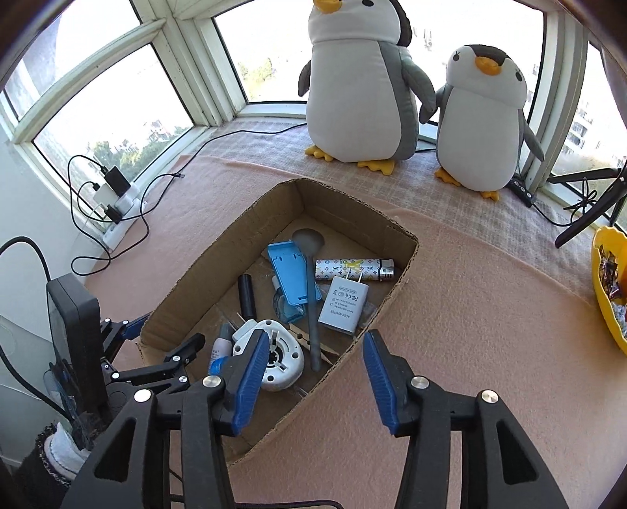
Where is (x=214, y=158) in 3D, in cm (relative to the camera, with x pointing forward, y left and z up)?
(45.9, 20.7, 20.5)

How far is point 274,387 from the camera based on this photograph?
0.557 feet

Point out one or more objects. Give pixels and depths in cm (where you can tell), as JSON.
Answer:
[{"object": "black cylinder", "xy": [247, 294], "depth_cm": 25.5}, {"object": "grey spoon", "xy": [310, 239], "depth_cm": 27.2}, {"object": "tripod", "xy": [590, 212]}, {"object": "white charger", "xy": [344, 304], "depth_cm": 21.3}, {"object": "open cardboard box", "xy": [393, 290], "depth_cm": 17.5}, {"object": "patterned lighter", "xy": [350, 269], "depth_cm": 24.0}]

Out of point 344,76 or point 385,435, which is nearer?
point 385,435

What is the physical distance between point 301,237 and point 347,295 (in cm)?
9.2

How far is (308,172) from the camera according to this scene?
36.9 centimetres

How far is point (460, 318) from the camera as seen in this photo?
21.0 cm

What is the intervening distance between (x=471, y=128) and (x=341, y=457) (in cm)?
38.4

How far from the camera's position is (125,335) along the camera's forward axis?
0.624 ft

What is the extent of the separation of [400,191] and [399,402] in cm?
29.7

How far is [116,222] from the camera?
1.280 ft

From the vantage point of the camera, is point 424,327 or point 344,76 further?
point 344,76

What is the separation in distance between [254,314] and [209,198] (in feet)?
0.81

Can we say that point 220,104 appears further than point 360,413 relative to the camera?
Yes

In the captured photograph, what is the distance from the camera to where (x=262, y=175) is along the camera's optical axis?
38.6cm

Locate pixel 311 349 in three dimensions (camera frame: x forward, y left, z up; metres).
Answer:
(0.211, 0.002, -0.086)

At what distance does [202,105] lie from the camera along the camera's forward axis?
504 mm

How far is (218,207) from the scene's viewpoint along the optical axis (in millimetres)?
369
